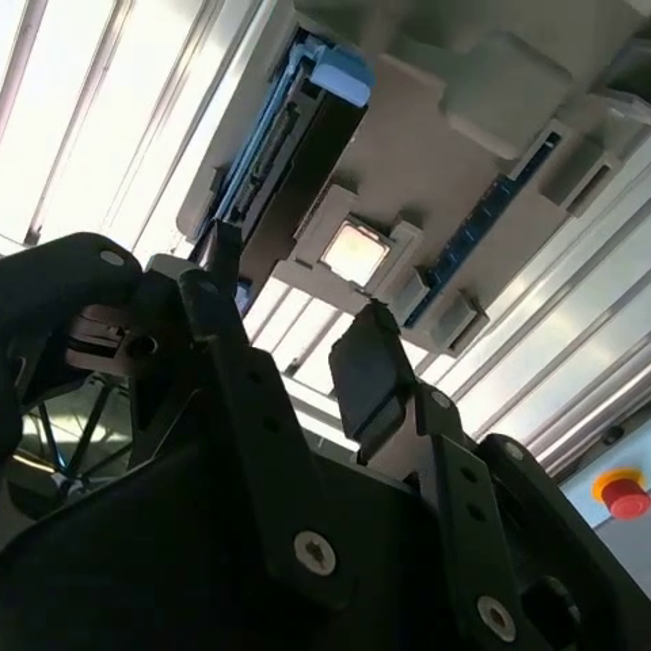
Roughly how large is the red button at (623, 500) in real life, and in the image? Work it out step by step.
Physical span ≈ 2.8 cm
Endpoints: (611, 513), (639, 485)
Span in pixels = √((639 - 611)² + (513 - 485)²) = 40 px
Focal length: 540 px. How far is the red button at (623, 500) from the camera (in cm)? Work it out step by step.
Distance from the camera = focal length · physical span / span in pixels = 540 · 2.8 / 40 = 37.8 cm
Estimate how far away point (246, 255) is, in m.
0.182
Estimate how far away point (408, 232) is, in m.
0.320
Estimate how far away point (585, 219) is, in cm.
33.3
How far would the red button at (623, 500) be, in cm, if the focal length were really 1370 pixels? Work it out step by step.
Distance from the camera = focal length · physical span / span in pixels = 1370 · 2.8 / 40 = 95.9 cm
